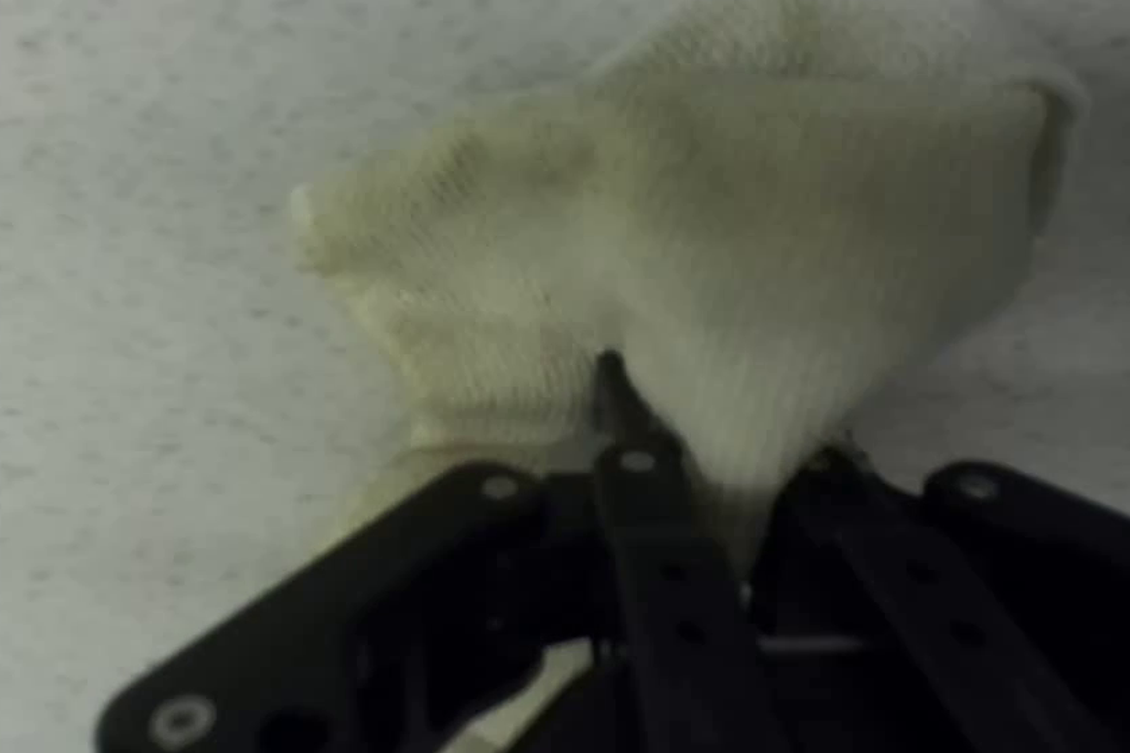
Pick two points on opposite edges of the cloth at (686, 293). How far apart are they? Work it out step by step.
Physical span: about 12.1 cm
Edge pixels: (412, 431), (1083, 94)
Span in pixels = sqrt((1083 - 412)^2 + (431 - 94)^2) = 751 px
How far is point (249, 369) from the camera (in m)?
0.186
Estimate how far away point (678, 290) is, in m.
0.141
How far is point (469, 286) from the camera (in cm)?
16.1
